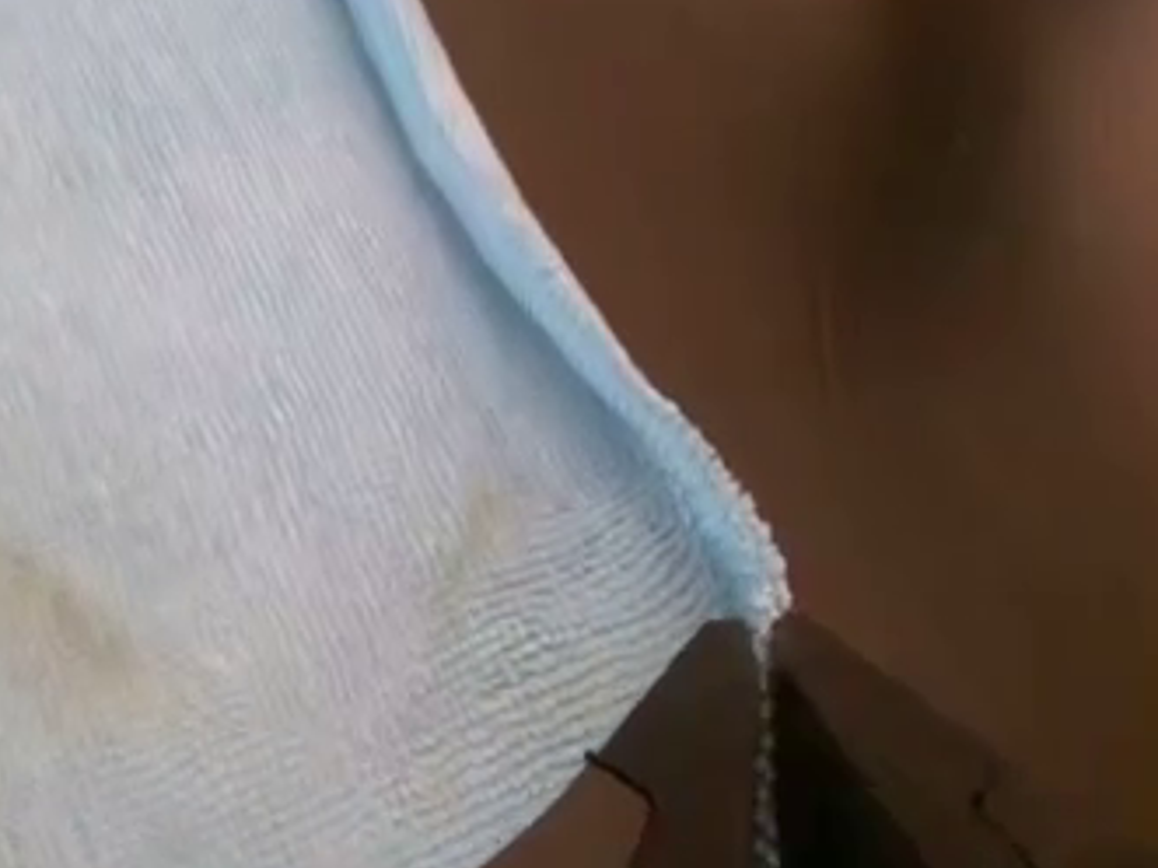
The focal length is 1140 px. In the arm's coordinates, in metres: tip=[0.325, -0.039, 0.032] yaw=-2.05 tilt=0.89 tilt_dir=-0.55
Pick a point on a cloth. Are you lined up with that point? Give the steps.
Cloth: pixel (138, 530)
Going straight down, the gripper lands at: (684, 795)
Error right in the image ~ -0.078 m
Error up in the image ~ 0.034 m
Image right, in the arm's axes = (cos(yaw), sin(yaw)) = (cos(-2.05), sin(-2.05)) = (-0.461, -0.887)
Image up, in the arm's axes = (-sin(yaw), cos(yaw)) = (0.887, -0.461)
Move = error right * image right + error up * image up = -0.078 * (-0.461, -0.887) + 0.034 * (0.887, -0.461) = (0.066, 0.054) m
Target = tip + move = (0.325, -0.039) + (0.066, 0.054) = (0.391, 0.015) m
Length of the move = sqrt(0.066**2 + 0.054**2) = 0.085 m
Lined up (within 0.02 m)? 0.085 >= 0.02, so no
